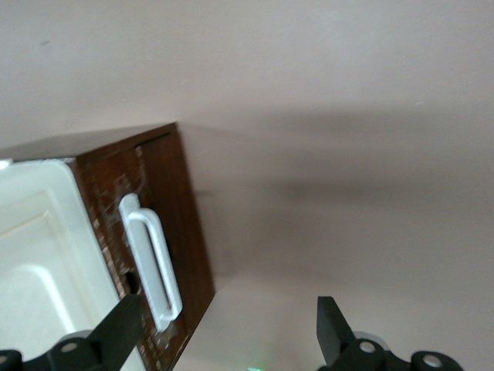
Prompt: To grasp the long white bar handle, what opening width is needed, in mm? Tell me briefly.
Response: Looks like 43 mm.

